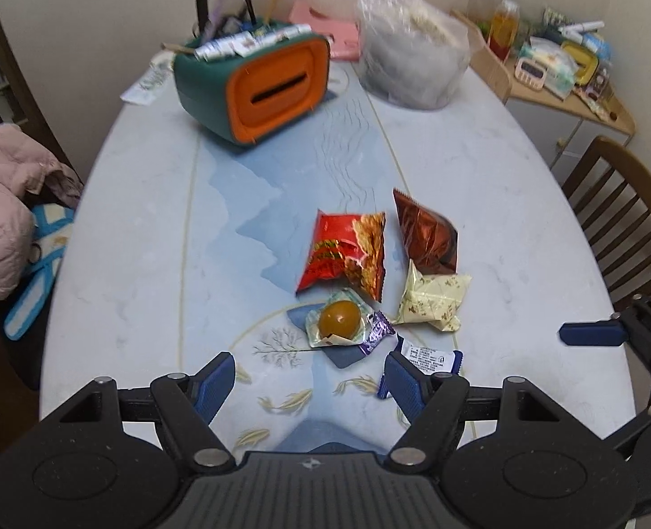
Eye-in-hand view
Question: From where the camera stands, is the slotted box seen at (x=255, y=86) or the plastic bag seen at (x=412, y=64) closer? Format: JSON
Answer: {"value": "slotted box"}

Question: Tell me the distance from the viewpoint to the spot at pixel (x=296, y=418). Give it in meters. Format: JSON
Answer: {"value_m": 0.295}

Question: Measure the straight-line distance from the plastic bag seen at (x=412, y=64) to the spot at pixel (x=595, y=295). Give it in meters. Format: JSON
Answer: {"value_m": 0.462}

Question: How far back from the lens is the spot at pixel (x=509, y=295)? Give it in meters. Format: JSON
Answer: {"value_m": 0.376}

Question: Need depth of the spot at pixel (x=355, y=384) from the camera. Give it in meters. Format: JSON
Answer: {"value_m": 0.315}

